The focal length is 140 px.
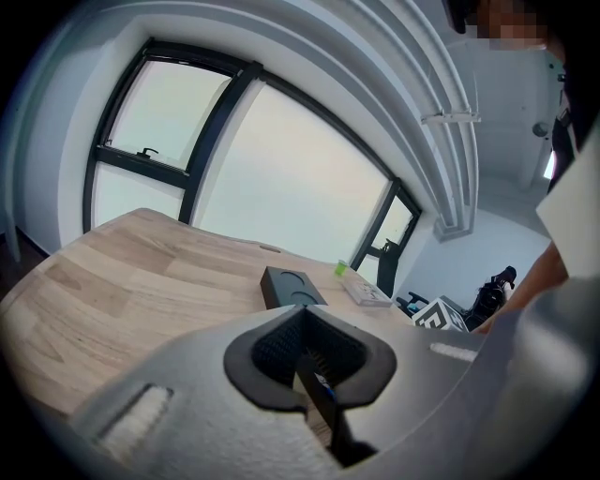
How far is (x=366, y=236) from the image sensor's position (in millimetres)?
1554

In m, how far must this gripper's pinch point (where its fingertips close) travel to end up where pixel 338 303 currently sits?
0.502

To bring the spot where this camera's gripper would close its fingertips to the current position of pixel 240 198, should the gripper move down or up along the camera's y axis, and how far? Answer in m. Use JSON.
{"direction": "up", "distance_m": 0.332}

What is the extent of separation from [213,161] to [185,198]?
0.299 m

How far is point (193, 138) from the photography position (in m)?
0.663

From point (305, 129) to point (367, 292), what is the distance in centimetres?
116.6

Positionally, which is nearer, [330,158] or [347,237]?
[330,158]

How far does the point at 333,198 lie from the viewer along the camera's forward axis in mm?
1230

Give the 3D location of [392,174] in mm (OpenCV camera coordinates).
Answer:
(996, -693, 1338)

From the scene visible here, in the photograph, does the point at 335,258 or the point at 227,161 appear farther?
the point at 335,258

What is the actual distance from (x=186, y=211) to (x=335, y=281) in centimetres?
98.8

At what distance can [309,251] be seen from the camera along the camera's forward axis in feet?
4.436

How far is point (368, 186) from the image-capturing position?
4.382 ft

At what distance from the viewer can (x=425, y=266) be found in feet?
5.756

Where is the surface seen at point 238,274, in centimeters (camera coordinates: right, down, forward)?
(-21.0, 12.2, 43.8)

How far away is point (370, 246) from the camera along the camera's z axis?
156.0 centimetres

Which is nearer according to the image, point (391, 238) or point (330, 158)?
point (330, 158)

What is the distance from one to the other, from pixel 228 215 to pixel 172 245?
0.611m

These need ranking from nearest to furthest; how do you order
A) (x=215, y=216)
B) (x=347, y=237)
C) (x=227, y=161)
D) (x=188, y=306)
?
(x=188, y=306)
(x=227, y=161)
(x=215, y=216)
(x=347, y=237)

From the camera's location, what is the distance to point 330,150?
1050 mm

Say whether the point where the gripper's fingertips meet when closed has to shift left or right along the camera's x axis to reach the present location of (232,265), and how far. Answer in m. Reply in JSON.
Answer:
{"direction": "left", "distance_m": 0.251}

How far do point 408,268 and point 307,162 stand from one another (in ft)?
6.546

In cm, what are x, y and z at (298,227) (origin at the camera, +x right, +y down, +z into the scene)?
(-3.1, -8.7, 121.0)

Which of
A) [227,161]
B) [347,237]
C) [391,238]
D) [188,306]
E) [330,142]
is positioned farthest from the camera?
[391,238]

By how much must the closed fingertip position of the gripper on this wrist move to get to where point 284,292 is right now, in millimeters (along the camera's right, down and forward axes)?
(-54, 91, 241)

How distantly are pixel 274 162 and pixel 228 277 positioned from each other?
84.8 cm

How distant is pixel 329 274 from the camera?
2.619 feet
